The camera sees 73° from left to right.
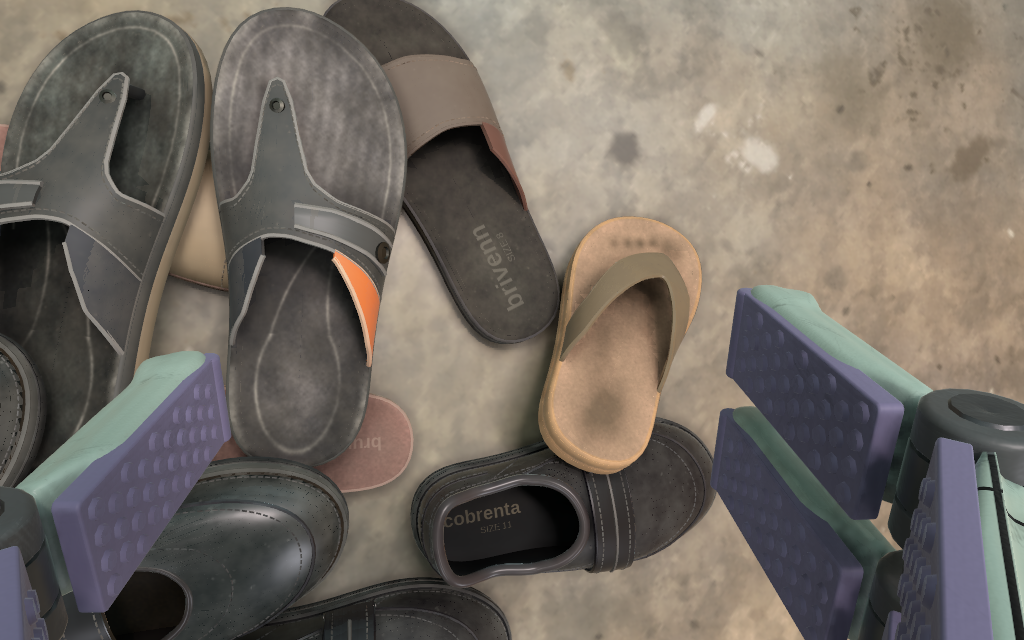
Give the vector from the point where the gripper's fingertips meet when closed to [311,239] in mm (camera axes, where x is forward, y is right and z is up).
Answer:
(235, -100, 60)

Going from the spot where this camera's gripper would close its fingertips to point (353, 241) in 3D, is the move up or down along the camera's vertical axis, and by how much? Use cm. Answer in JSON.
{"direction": "up", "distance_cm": 6.0}

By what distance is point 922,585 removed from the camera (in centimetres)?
6.4

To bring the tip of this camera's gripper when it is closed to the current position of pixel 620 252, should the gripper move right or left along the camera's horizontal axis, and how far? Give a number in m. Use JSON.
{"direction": "right", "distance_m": 0.082}

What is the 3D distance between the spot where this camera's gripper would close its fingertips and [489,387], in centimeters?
35.3

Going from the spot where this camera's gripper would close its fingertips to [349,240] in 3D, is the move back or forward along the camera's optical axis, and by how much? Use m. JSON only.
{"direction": "forward", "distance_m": 0.241}

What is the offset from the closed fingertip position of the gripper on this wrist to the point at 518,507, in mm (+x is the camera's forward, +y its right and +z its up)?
(331, 11, -108)

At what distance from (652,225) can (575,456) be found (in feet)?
0.631

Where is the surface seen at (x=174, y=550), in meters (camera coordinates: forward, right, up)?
(0.348, -0.171, -0.117)

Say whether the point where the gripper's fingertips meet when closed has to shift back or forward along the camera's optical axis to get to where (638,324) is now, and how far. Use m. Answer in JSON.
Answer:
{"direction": "forward", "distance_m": 0.328}

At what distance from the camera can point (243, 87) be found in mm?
388

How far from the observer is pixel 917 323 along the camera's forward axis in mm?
569

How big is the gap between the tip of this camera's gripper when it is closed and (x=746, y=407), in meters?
0.055

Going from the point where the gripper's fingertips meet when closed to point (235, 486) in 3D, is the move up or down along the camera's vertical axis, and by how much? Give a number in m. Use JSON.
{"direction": "down", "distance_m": 0.071}

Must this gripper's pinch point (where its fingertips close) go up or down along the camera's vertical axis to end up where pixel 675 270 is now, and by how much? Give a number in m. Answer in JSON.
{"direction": "up", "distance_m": 0.051}

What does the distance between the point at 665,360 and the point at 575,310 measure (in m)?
0.069

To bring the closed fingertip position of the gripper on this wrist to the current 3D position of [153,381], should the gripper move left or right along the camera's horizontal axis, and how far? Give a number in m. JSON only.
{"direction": "left", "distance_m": 0.055}

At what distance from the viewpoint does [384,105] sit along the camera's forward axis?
41.2cm

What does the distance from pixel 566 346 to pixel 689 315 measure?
10.2 cm

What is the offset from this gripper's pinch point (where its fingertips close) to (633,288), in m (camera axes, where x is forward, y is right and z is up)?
(0.341, 0.089, 0.039)
